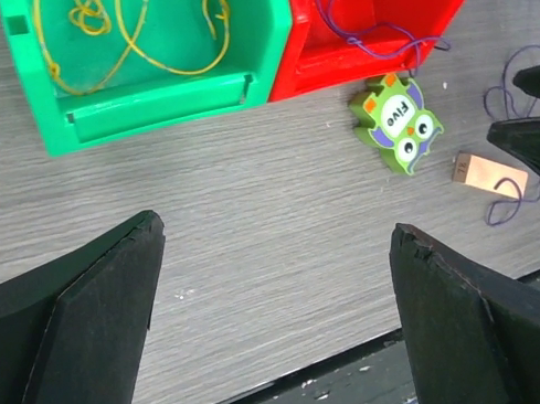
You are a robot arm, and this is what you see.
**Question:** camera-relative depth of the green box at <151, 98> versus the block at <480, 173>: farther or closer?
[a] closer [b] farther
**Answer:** a

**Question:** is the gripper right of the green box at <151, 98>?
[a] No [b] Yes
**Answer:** b

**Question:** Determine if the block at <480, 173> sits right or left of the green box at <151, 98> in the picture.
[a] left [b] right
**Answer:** b

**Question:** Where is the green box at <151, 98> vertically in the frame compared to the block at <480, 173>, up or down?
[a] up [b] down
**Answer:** a

